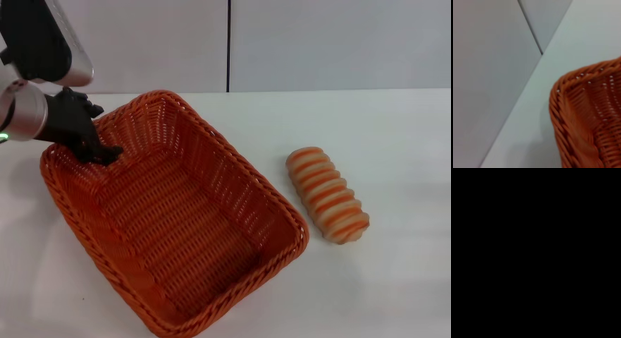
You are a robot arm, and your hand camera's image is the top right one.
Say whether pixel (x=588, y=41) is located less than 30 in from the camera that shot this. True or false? true
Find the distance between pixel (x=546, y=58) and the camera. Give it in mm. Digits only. 406
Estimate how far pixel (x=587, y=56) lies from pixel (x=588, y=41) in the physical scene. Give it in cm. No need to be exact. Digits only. 3
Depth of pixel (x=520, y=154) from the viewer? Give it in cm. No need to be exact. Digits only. 33
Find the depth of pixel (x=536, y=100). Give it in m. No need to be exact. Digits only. 0.37
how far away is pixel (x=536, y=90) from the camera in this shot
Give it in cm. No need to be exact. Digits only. 38
